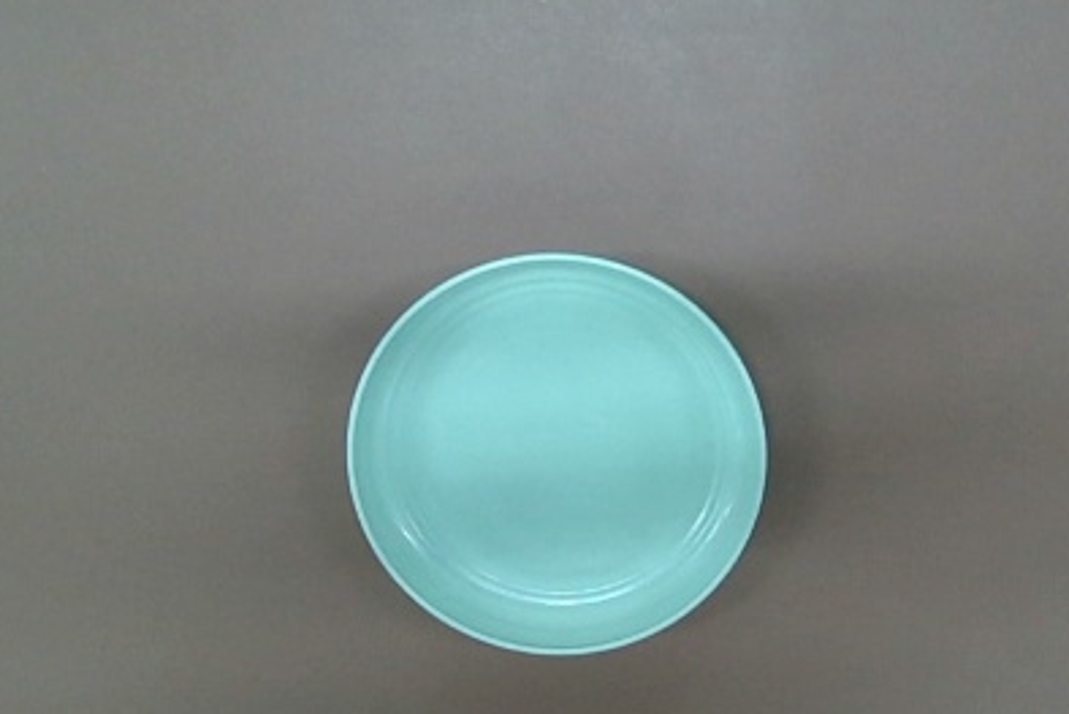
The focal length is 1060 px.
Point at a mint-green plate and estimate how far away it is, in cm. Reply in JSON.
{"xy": [560, 438], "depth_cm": 51.7}
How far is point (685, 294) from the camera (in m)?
0.504
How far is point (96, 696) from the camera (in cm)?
55.1
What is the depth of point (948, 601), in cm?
53.8
